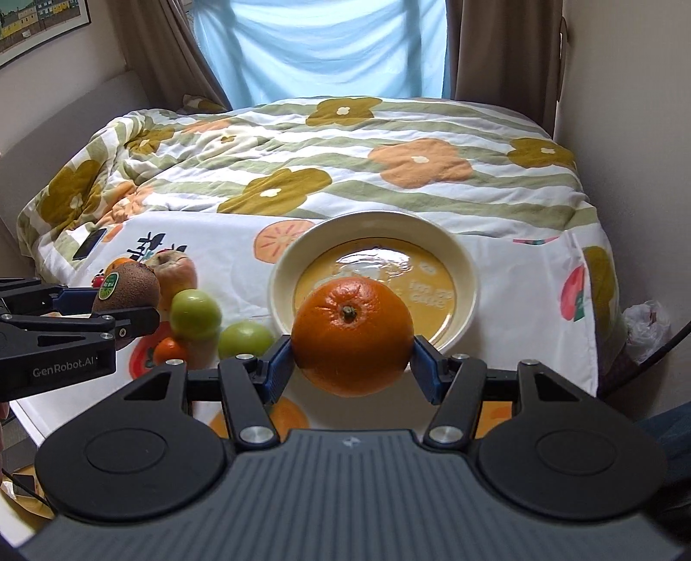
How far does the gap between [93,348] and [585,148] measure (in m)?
1.311

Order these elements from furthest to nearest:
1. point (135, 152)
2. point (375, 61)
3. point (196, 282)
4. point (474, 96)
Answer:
1. point (375, 61)
2. point (474, 96)
3. point (135, 152)
4. point (196, 282)

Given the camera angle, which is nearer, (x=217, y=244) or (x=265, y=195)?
(x=217, y=244)

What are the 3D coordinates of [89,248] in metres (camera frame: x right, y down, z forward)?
(-0.797, -0.050, 0.747)

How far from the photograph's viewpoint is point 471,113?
1.003 meters

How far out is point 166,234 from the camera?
1.435ft

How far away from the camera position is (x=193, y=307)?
27.8 cm

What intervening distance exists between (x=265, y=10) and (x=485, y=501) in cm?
178.2

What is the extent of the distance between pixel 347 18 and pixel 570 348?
5.138ft

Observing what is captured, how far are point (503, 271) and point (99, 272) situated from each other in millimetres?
572

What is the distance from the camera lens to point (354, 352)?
11.3cm

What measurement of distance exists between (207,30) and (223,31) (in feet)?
0.331

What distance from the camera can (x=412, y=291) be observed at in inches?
12.36

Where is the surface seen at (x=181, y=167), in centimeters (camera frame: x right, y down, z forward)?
(-60.9, -35.3, 101.5)

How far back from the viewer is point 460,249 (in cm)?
30.9

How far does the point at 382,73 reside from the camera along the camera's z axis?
136.1 centimetres

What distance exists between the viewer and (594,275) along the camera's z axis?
1.588 ft

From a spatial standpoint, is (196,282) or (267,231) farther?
(267,231)

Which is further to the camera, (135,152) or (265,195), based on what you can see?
(135,152)

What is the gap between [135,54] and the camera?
1.211 meters

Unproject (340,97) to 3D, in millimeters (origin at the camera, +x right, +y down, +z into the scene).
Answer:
(-36, -688, 1198)

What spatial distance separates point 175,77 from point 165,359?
72.06 inches

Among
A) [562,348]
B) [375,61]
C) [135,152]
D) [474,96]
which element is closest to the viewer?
[562,348]
